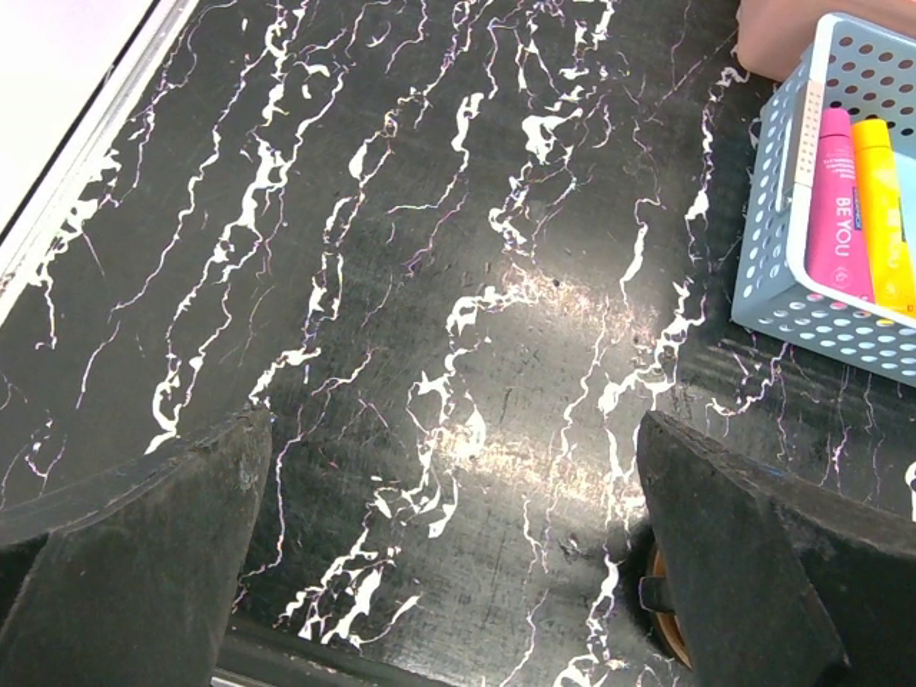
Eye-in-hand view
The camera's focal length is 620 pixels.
<question>Exercise: find the lateral displacement from the fingertips to the yellow toothpaste. Measure in mm. Just the number. Count right as positive.</question>
<answer>297</answer>
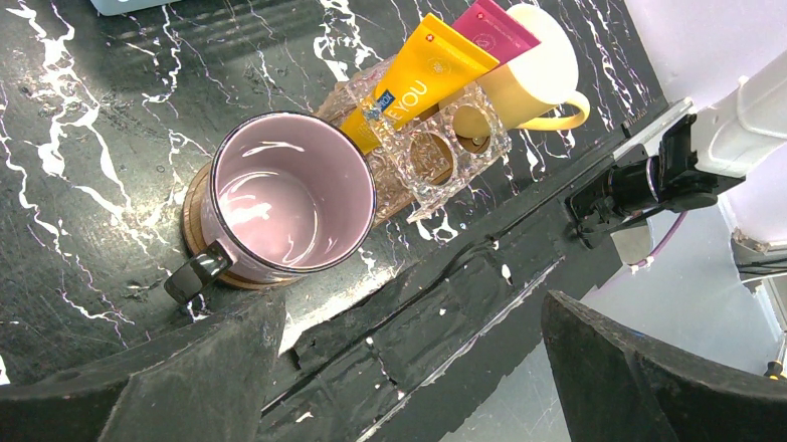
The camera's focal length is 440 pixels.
<question>Exercise: find the lateral displacement from the fingertips to the yellow toothpaste tube. Measure in mm. Just the number. Count right as positive.</question>
<answer>14</answer>
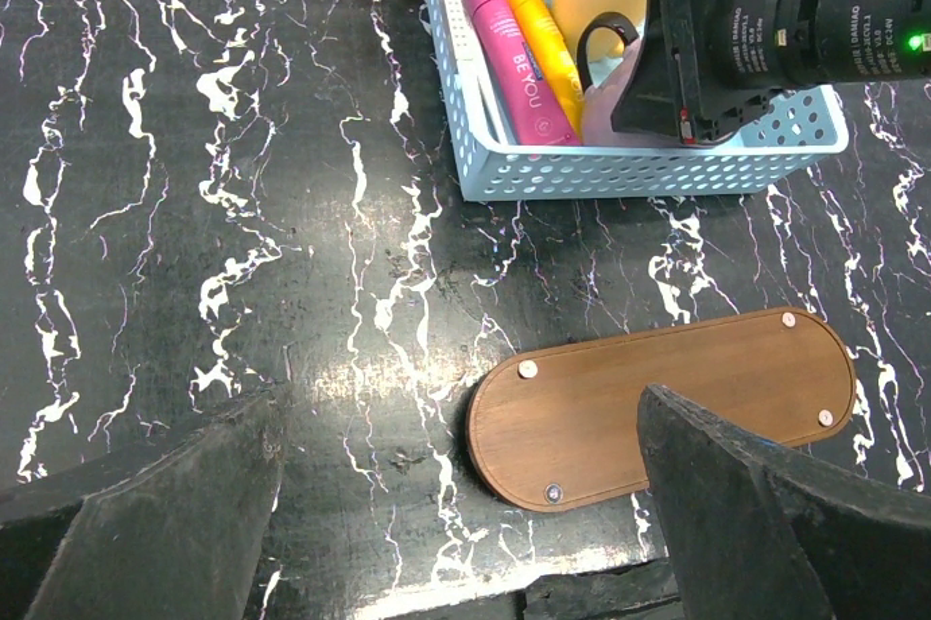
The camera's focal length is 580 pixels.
<question>Exercise: find the lateral displacement from the fingertips to the light-blue basket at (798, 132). Measure in mm. Just the number. Count right as positive.</question>
<answer>263</answer>
